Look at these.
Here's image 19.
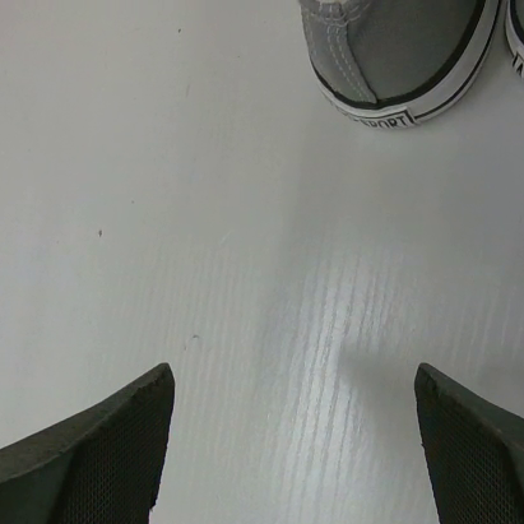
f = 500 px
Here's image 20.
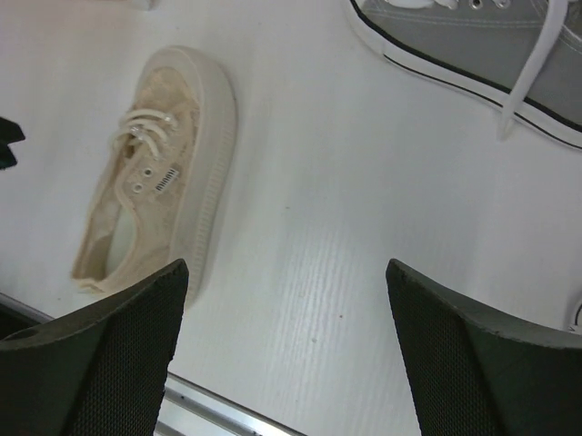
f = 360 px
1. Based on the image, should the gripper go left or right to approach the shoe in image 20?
left
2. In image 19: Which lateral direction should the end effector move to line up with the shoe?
right
